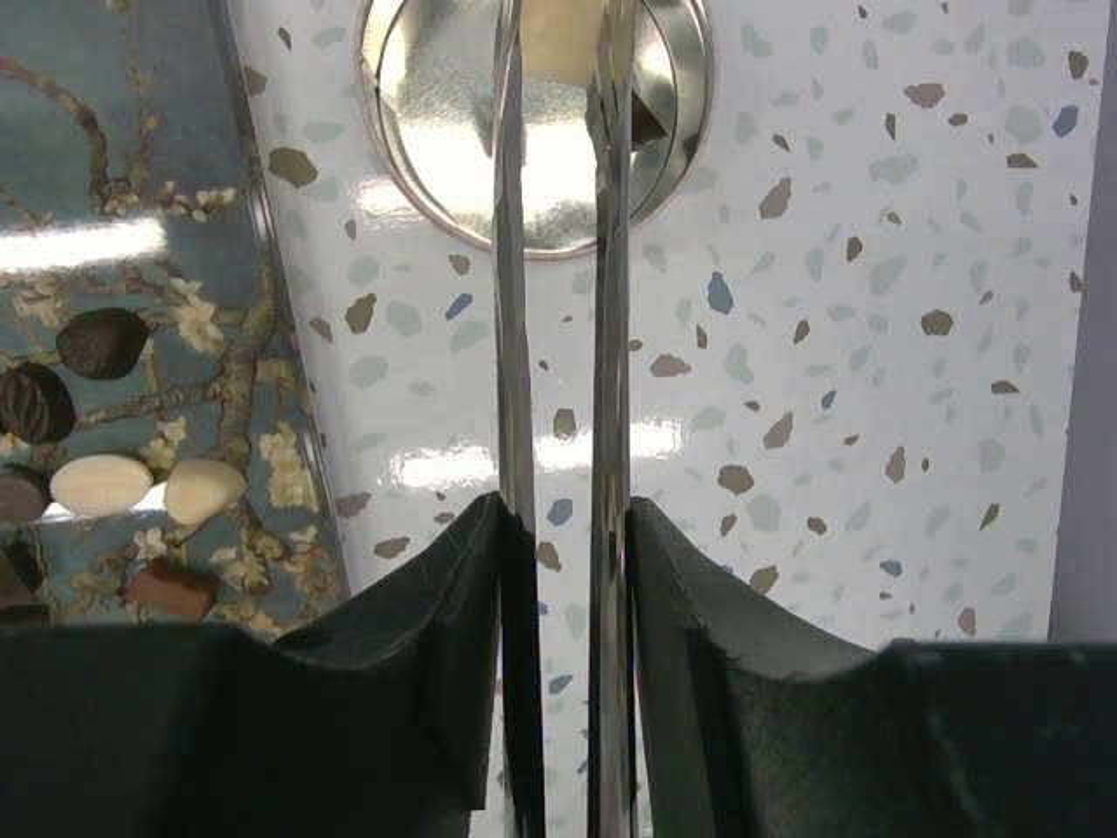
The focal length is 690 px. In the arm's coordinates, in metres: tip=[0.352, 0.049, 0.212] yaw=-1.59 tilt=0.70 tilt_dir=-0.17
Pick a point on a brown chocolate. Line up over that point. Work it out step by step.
Brown chocolate: pixel (102, 341)
Going straight down, the gripper lands at: (518, 392)
Offset right in the image: about -0.180 m
Offset up in the image: about 0.029 m
Image right, in the arm's axes = (cos(yaw), sin(yaw)) = (cos(-1.59), sin(-1.59)) = (-0.019, -1.000)
Image up, in the arm's axes = (-sin(yaw), cos(yaw)) = (1.000, -0.019)
Move = offset right * image right + offset up * image up = -0.180 * (-0.019, -1.000) + 0.029 * (1.000, -0.019) = (0.032, 0.179) m
New position = tip + move = (0.352, 0.049) + (0.032, 0.179) = (0.384, 0.228) m
Distance to move = sqrt(0.032^2 + 0.179^2) = 0.182 m
Already lined up (within 0.02 m)? 0.182 >= 0.02, so no
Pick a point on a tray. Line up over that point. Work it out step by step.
Tray: pixel (133, 208)
Going straight down, the gripper lands at: (518, 392)
Offset right in the image: about -0.168 m
Offset up in the image: about 0.085 m
Image right, in the arm's axes = (cos(yaw), sin(yaw)) = (cos(-1.59), sin(-1.59)) = (-0.019, -1.000)
Image up, in the arm's axes = (-sin(yaw), cos(yaw)) = (1.000, -0.019)
Move = offset right * image right + offset up * image up = -0.168 * (-0.019, -1.000) + 0.085 * (1.000, -0.019) = (0.088, 0.166) m
New position = tip + move = (0.352, 0.049) + (0.088, 0.166) = (0.440, 0.215) m
Distance to move = sqrt(0.088^2 + 0.166^2) = 0.188 m
Already lined up (within 0.02 m)? 0.188 >= 0.02, so no
